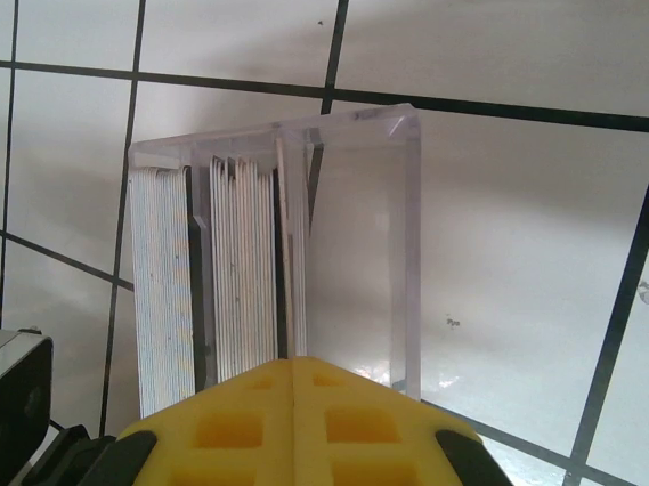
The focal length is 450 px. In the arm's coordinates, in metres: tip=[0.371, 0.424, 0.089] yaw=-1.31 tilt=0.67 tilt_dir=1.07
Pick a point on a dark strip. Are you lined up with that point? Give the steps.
Dark strip: pixel (640, 245)
Spot straight below the gripper: (396, 312)
Offset right in the picture: about 0.068 m
Offset up in the picture: about 0.024 m
Picture right, in the arm's axes = (cos(yaw), sin(yaw)) = (cos(-1.31), sin(-1.31)) = (0.258, -0.966)
Picture up, in the arm's axes = (-sin(yaw), cos(yaw)) = (0.966, 0.258)
Move = offset right * picture right + offset up * picture up = 0.068 * (0.258, -0.966) + 0.024 * (0.966, 0.258) = (0.041, -0.059) m
New position = tip + move = (0.371, 0.424) + (0.041, -0.059) = (0.412, 0.365) m
Length of the move = sqrt(0.041^2 + (-0.059)^2) = 0.072 m
Lined up (within 0.02 m)? 0.072 >= 0.02, so no
